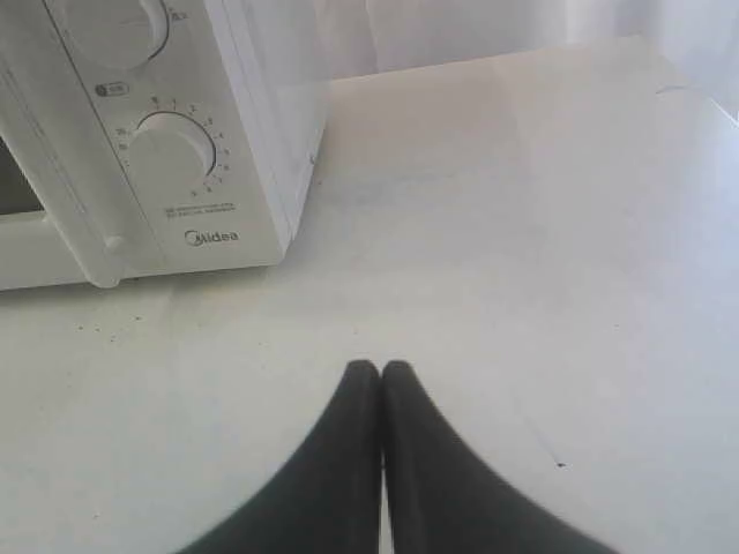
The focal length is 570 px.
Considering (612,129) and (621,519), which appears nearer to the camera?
(621,519)

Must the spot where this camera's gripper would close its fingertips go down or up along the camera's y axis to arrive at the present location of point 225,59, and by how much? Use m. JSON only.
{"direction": "up", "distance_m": 0.137}

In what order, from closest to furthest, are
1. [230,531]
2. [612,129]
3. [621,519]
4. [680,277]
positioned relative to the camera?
[230,531], [621,519], [680,277], [612,129]

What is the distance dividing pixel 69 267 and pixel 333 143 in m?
0.27

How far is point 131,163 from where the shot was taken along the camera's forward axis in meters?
0.33

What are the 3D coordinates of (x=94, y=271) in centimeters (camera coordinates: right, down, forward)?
(-17.4, 1.2, 36.4)

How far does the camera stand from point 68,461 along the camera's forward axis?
0.30 meters

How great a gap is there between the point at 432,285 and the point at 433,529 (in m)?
0.31

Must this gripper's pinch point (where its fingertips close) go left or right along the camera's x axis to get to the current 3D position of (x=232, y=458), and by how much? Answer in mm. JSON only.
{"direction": "left", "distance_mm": 70}

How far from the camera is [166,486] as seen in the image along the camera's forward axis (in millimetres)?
282

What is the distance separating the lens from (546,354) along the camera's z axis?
1.020ft

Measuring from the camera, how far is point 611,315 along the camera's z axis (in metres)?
0.33

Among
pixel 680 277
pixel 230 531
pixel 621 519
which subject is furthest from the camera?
pixel 680 277

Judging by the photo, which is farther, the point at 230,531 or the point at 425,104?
the point at 425,104

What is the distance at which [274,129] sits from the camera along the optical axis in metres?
0.38

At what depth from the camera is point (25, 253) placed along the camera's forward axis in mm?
389

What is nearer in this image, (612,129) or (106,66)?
(106,66)

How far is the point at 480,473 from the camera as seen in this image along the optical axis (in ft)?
0.26

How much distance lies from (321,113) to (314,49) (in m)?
0.06

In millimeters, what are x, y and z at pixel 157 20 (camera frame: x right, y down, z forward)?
(-103, -113, 280)

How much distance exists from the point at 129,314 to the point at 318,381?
159 mm

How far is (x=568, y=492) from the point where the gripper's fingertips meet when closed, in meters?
0.17

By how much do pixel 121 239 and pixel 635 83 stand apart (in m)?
0.50

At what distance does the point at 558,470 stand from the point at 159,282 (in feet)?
0.98

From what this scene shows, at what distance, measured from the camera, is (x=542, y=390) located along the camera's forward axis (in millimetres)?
293

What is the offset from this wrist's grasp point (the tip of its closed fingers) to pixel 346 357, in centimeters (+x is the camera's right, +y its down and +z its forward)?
(-1.4, 2.7, 21.0)

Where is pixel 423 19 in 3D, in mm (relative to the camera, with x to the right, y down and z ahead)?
(67, -281, 690)
